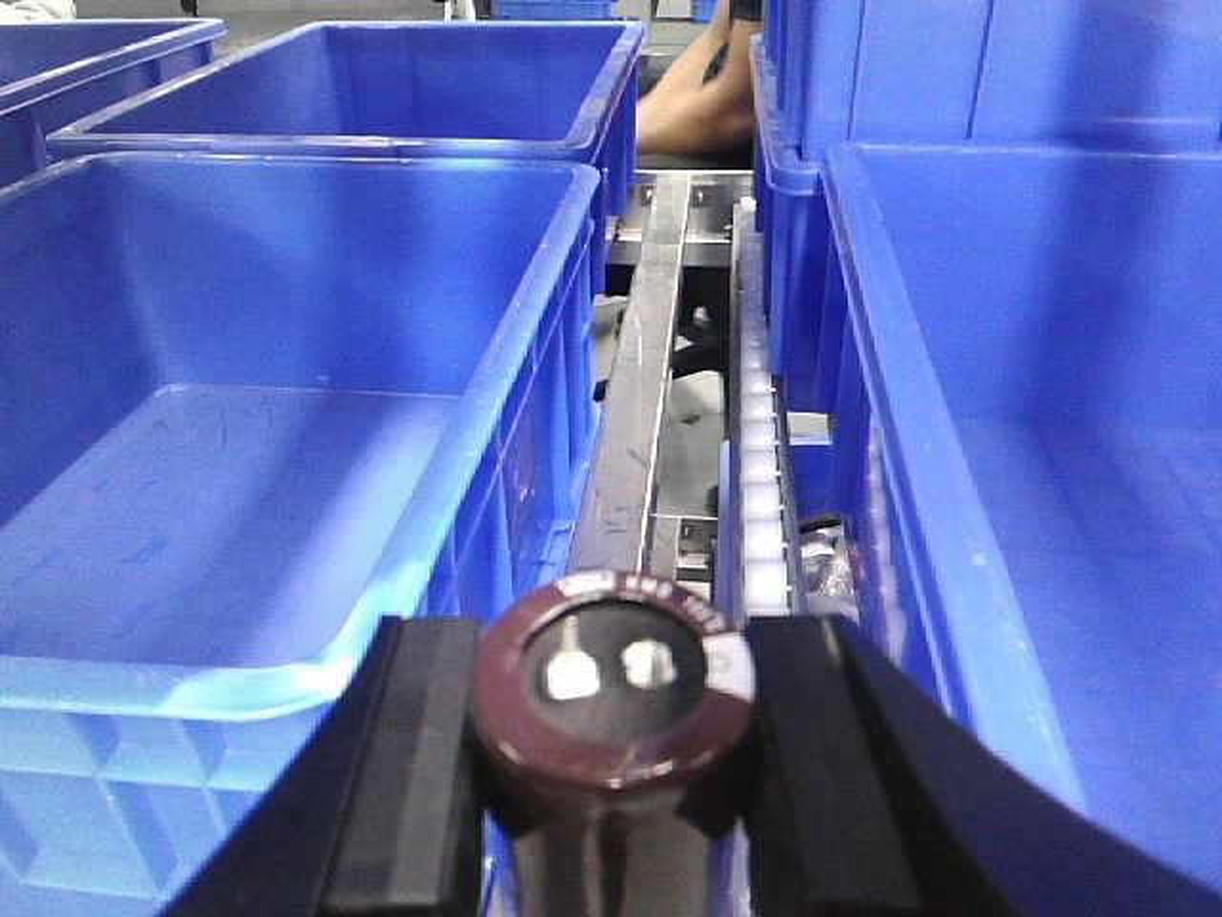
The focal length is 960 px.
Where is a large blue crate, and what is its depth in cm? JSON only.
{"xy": [499, 90], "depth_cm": 95.2}
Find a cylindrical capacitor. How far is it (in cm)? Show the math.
Position in the image: (613, 679)
Edges: (484, 744), (739, 744)
Size in pixels = 739 - 484 = 255 px
Actual size ~ 2.4 cm
Distance = focal length * actual size / size in pixels = 960 * 2.4 / 255 = 9.0 cm
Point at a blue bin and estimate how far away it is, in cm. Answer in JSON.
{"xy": [1024, 476], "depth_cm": 56.2}
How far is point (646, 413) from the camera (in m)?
0.602
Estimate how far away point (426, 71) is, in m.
0.952
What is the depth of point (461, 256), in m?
0.607
